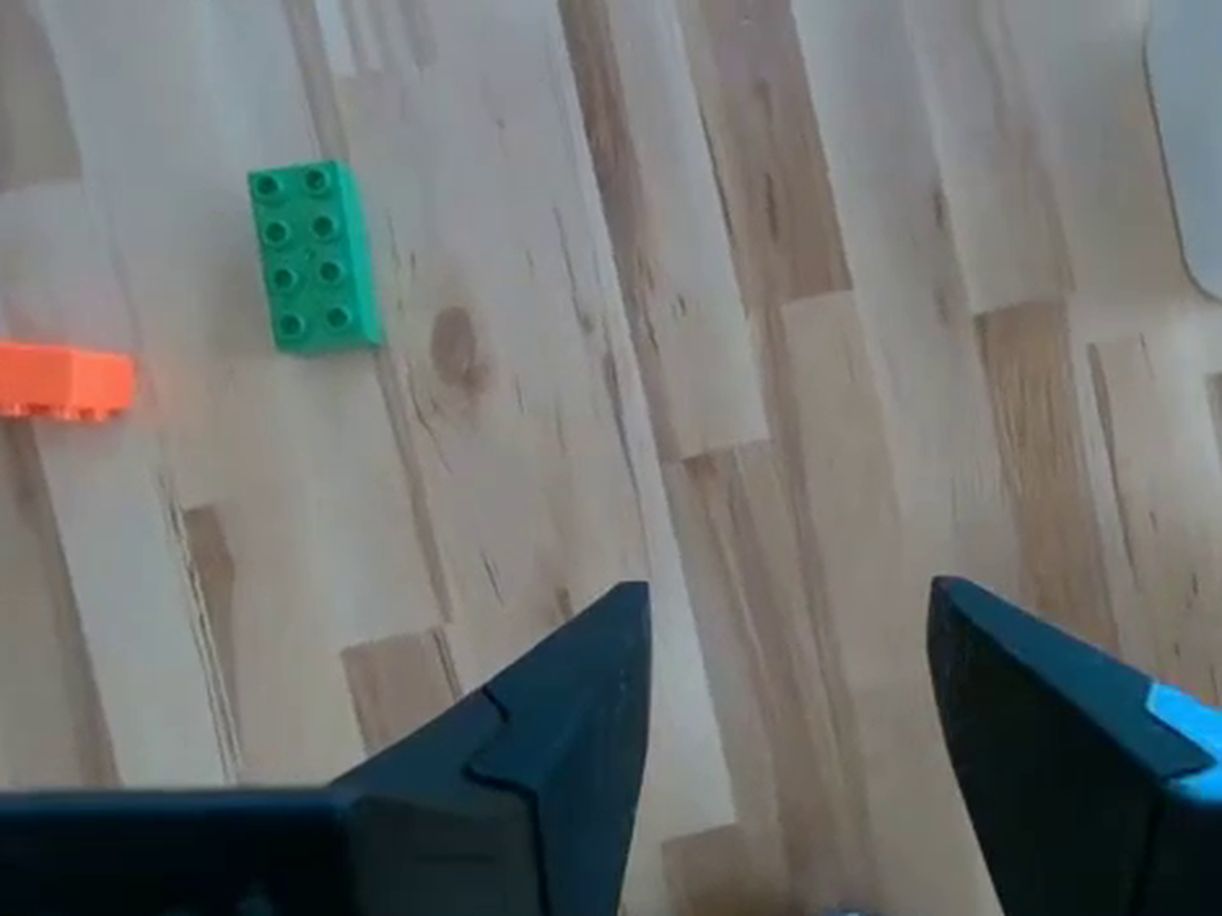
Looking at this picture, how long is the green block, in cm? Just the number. 6.5
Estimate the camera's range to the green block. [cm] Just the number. 29.3
